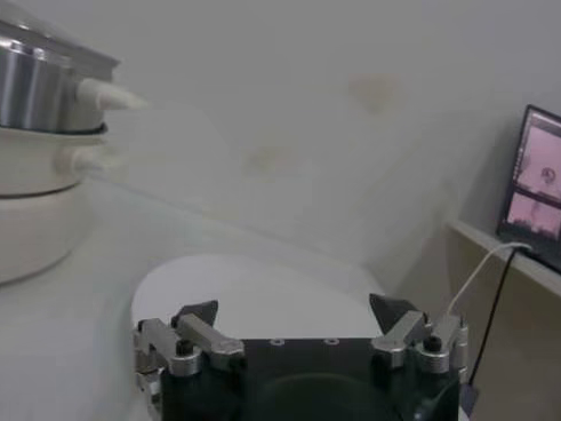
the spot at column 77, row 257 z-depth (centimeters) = 42.8
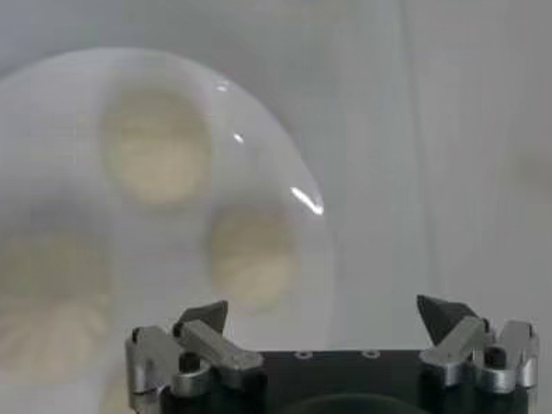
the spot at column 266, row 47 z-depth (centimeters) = 45.7
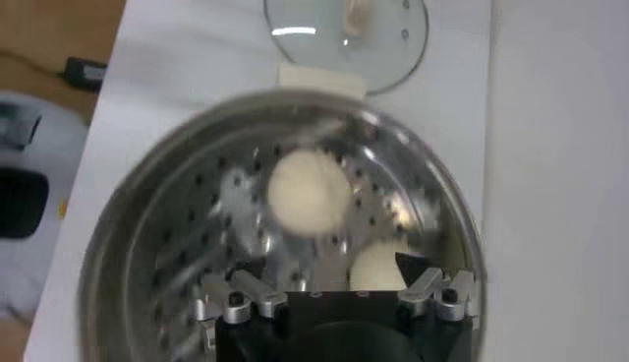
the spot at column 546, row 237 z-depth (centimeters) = 53.2
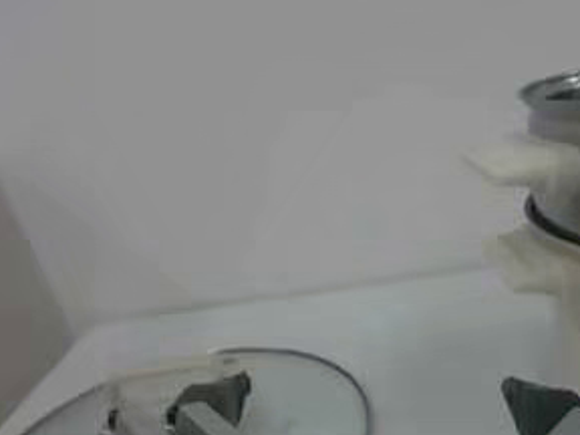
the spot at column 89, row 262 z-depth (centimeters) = 76.7
